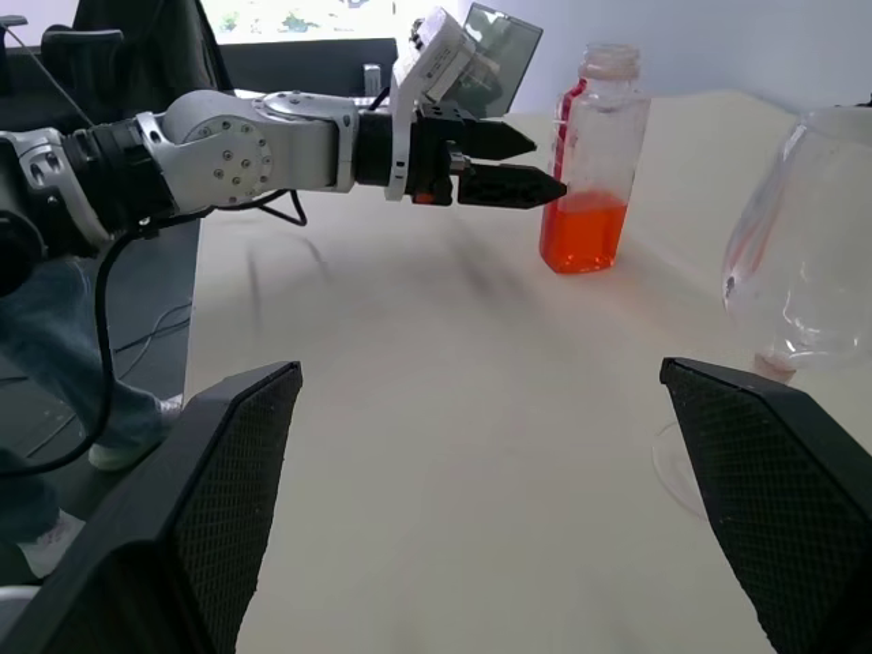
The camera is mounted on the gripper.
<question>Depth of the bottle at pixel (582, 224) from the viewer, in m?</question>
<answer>I'd estimate 0.390 metres.</answer>
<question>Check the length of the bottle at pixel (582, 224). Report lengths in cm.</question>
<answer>15.8 centimetres.</answer>
